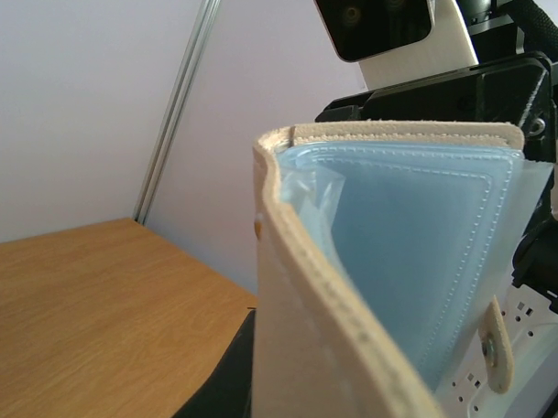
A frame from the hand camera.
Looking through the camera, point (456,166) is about 3.3 inches away.
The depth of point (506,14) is 6.5 inches.
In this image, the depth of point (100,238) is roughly 31.0 inches.
